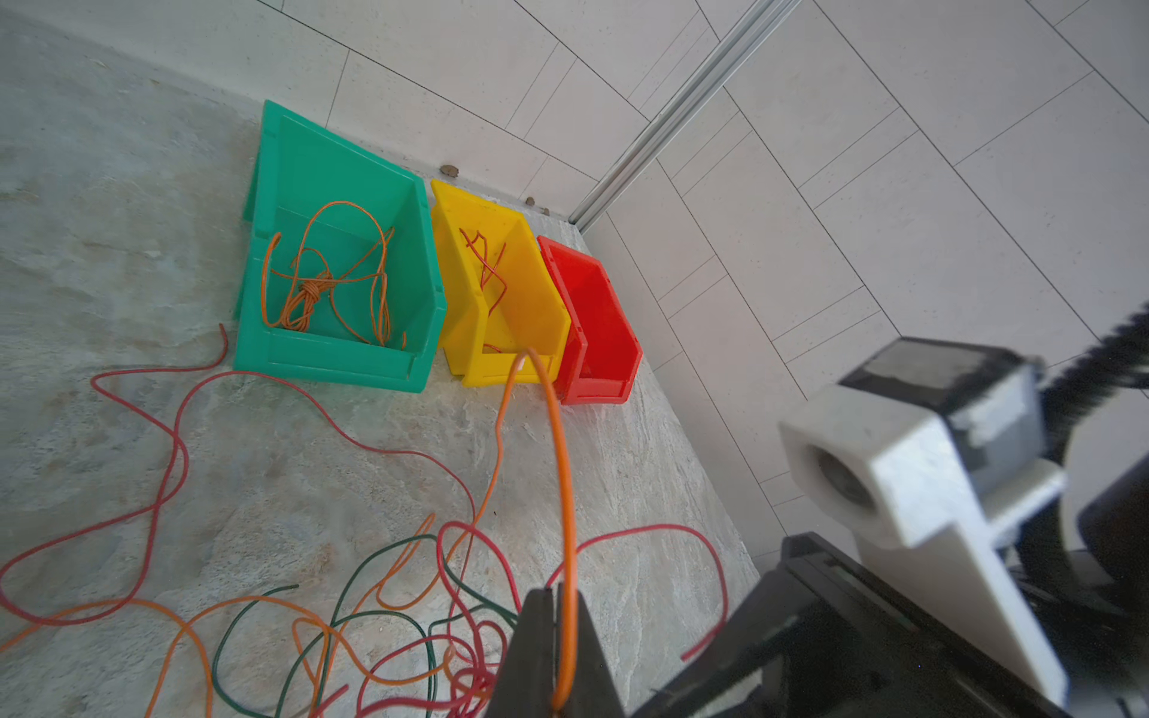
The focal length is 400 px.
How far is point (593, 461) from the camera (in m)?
0.455
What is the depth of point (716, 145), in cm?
62.3
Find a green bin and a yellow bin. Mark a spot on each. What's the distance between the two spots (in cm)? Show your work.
Green bin: at (313, 170), depth ≈ 31.9 cm
Yellow bin: at (476, 215), depth ≈ 41.2 cm
Difference across the image ≈ 11.0 cm
Depth difference = 41.2 - 31.9 = 9.3 cm
Straight-line distance = sqrt(difference across the image^2 + depth difference^2) = sqrt(11.0^2 + 9.3^2) = 14.4 cm
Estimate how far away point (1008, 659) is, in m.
0.096
